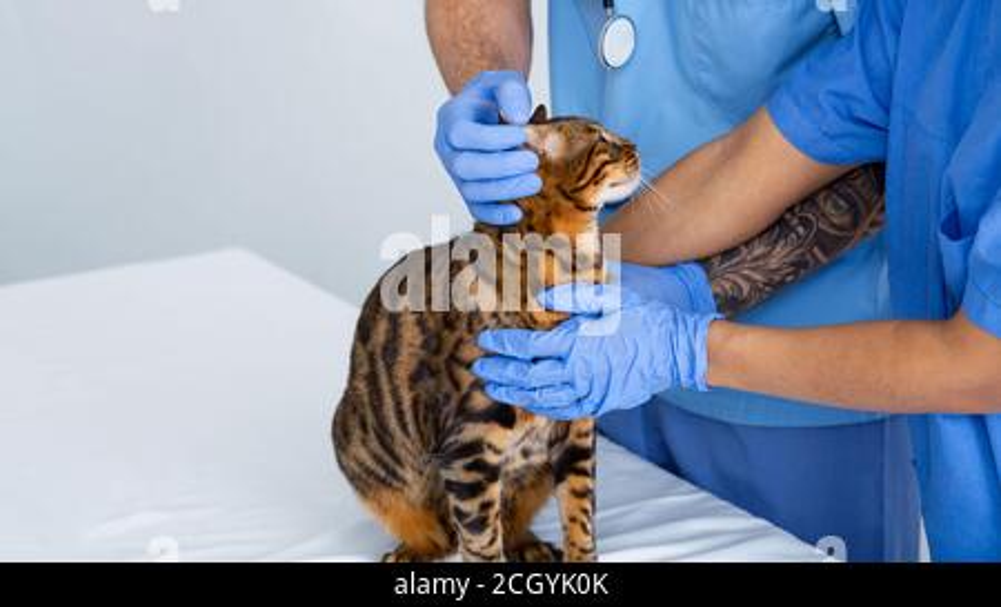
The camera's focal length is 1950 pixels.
Question: Can I get the width of the blue latex glove seen at (597, 354)? Report lengths in meters. Round it. Just the number.
Answer: 0.1

Question: Give me the range from the camera to the blue latex glove seen at (597, 354). Report lengths in meters. Round it. Just the number.
Answer: 1.6

